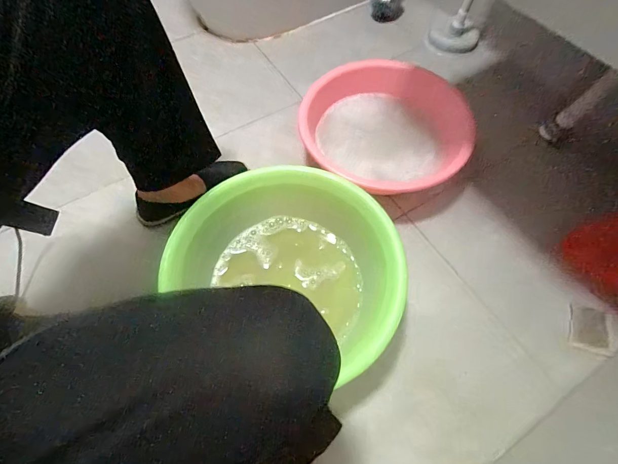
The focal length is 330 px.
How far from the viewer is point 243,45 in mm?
956

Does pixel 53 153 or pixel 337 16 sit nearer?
pixel 53 153

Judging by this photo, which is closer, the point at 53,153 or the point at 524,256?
the point at 53,153

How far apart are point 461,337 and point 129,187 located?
0.74m

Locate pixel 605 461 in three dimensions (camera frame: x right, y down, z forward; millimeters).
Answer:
(412, 318, 454)

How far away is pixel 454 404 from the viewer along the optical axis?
539 mm

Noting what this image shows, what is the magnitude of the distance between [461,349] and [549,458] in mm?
180

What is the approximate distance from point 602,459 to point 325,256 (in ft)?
1.62

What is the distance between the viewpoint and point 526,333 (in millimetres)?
584

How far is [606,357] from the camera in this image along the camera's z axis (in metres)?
0.55

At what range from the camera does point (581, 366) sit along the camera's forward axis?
0.55 m

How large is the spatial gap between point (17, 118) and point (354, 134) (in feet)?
1.92

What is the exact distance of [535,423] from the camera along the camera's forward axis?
514 millimetres

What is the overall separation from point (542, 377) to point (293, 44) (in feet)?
3.34

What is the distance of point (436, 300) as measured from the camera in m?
0.60

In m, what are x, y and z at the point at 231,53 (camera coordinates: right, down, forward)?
(-0.222, -0.513, 0.939)

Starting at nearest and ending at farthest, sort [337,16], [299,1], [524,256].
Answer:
[524,256], [337,16], [299,1]

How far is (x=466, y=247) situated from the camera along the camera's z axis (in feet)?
2.10

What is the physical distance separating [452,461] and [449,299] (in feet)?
0.83

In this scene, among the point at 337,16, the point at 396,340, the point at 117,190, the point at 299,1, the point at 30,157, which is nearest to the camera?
the point at 30,157

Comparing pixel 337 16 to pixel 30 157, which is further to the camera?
pixel 337 16

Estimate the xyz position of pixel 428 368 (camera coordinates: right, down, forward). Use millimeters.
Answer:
(206, 234, 563)

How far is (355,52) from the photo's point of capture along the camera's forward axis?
39.53 inches
